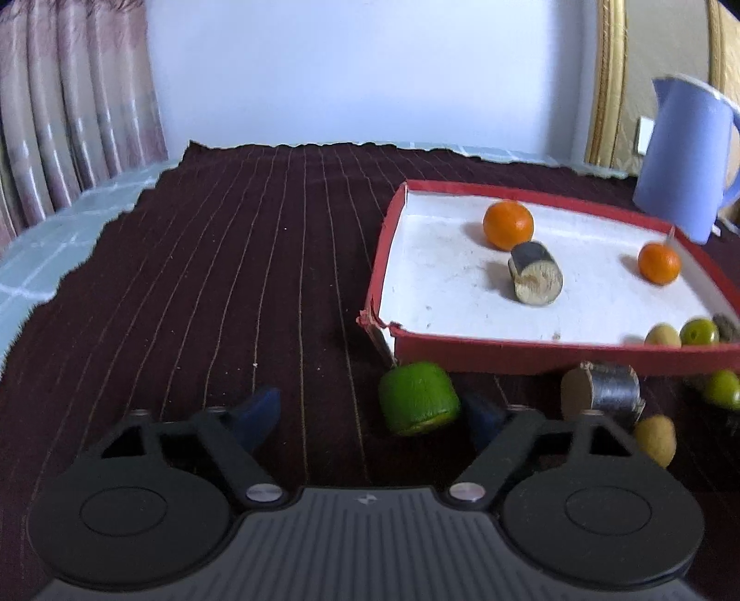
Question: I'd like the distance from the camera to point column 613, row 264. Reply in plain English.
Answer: 25.5 centimeters.

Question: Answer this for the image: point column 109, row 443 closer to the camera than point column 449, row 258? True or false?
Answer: true

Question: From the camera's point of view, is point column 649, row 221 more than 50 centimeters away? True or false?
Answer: false

